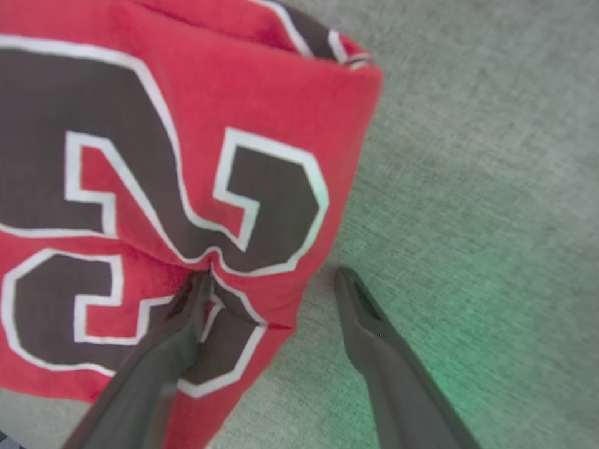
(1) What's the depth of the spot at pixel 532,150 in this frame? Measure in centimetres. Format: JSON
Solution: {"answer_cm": 7.3}
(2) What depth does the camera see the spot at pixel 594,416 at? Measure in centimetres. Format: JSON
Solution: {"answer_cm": 8.4}
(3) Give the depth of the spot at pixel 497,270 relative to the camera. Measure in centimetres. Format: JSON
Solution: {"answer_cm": 8.0}
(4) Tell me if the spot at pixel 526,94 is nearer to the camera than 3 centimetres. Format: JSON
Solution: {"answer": false}
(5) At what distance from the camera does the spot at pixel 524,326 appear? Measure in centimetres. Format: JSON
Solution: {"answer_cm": 8.2}
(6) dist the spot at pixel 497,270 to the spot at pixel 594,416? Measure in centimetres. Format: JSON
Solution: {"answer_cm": 4.9}
